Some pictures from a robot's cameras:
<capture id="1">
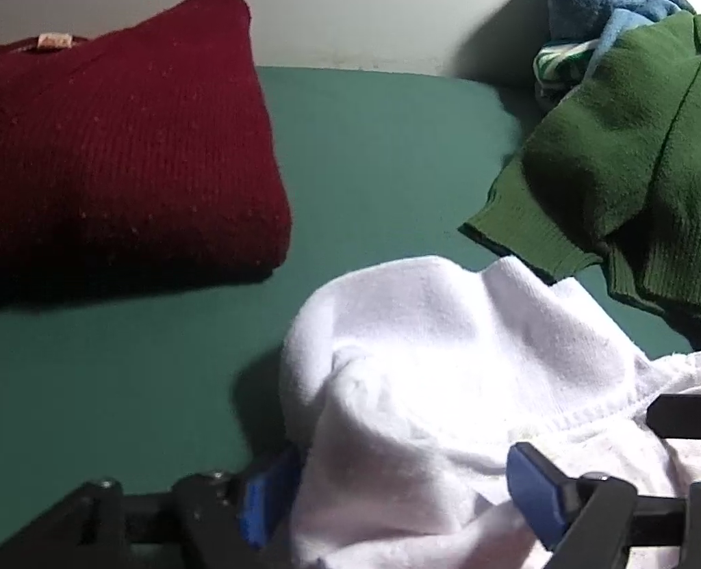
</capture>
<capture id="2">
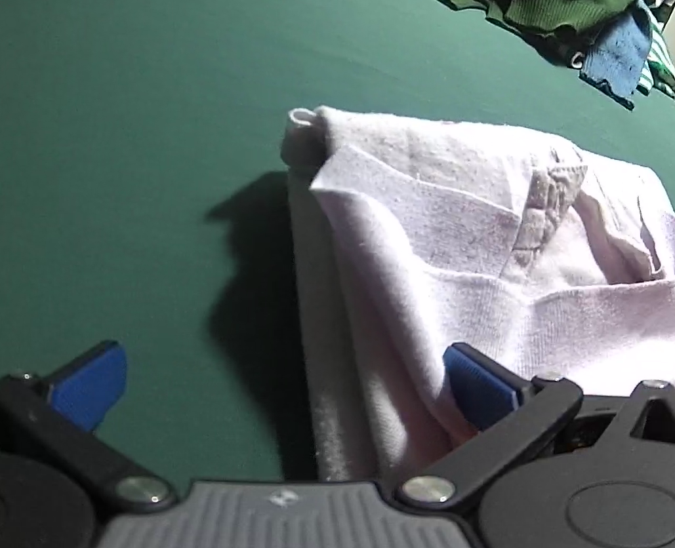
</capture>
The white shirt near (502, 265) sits nineteen centimetres from the camera.
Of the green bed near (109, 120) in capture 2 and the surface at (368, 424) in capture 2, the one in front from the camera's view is the surface at (368, 424) in capture 2.
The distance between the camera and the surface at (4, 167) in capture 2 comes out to nineteen centimetres.
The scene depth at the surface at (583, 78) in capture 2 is forty-three centimetres.
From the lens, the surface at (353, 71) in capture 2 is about thirty-one centimetres away.
